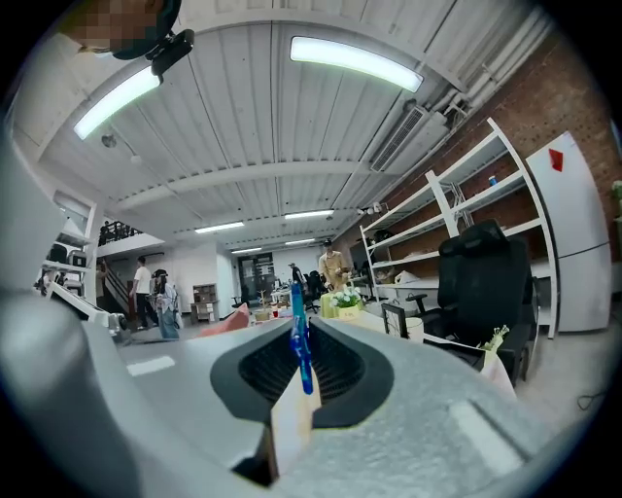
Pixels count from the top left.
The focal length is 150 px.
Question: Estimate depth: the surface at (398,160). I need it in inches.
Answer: roughly 77.1 in

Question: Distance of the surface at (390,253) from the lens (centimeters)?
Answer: roughly 327.3 cm

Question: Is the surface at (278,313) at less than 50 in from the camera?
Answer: no

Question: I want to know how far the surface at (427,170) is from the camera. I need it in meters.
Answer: roughly 1.942 m

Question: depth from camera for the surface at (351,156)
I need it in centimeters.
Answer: roughly 225.8 cm

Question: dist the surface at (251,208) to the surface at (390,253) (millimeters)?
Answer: roughly 3561 mm

